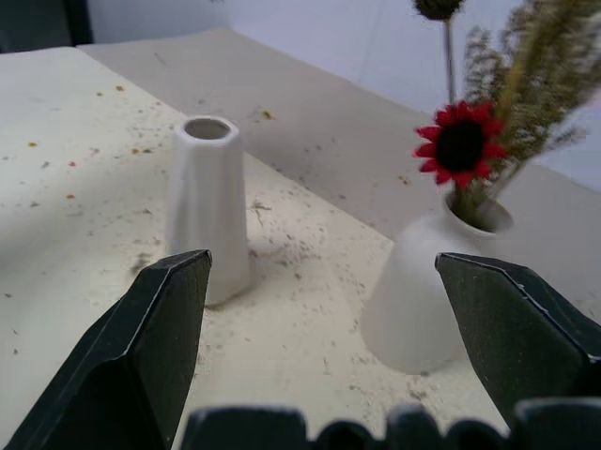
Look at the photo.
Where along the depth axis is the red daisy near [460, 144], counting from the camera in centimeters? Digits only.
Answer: 19.0
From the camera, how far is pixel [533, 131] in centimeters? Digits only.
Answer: 17.7
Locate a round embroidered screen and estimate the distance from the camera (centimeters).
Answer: Not visible
